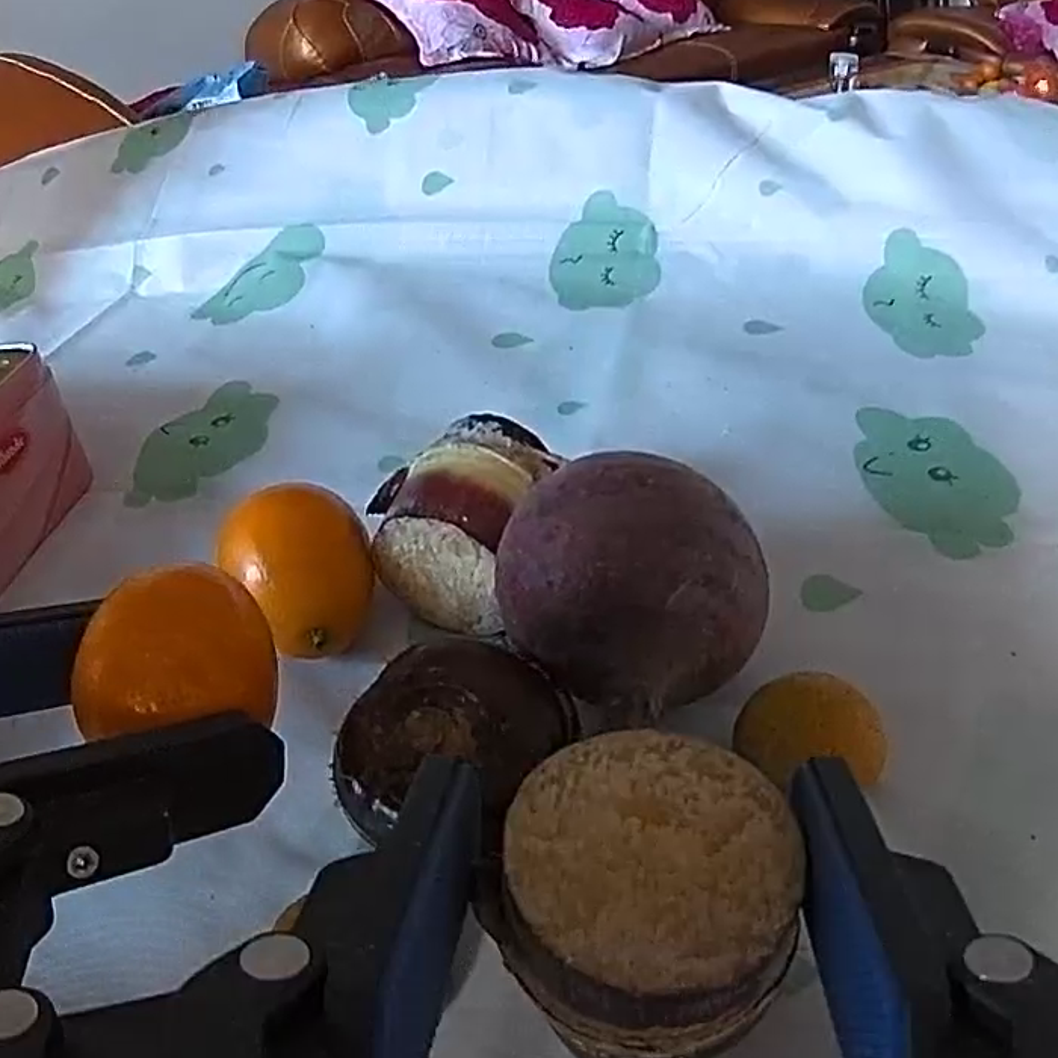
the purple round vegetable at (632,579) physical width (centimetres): 5.1
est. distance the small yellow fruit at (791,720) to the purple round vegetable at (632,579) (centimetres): 3.7
